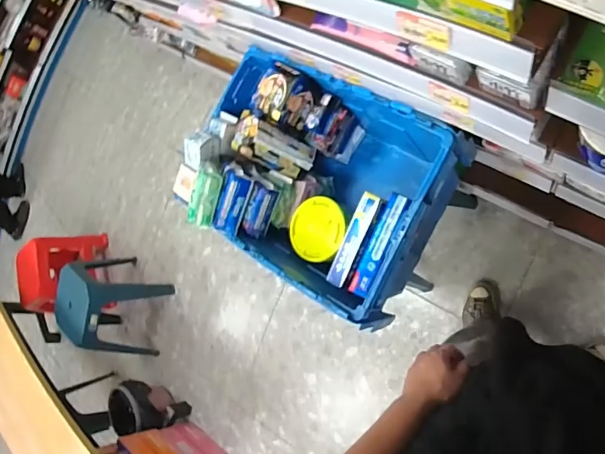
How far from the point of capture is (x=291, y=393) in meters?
1.971

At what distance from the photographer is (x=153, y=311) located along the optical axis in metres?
2.402

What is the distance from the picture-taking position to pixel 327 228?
41.21 inches

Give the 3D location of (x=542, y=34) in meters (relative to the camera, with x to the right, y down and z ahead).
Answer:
(0.231, -0.200, 0.410)

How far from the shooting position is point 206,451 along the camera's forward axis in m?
2.063

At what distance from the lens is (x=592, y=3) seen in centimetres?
25.4

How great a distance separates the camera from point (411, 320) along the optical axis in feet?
5.300

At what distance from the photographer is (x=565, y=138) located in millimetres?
695

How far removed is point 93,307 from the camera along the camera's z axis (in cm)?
200.0

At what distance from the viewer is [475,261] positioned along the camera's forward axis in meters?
1.531

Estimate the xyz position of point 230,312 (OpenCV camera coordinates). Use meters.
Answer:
(-0.337, 0.371, 2.099)
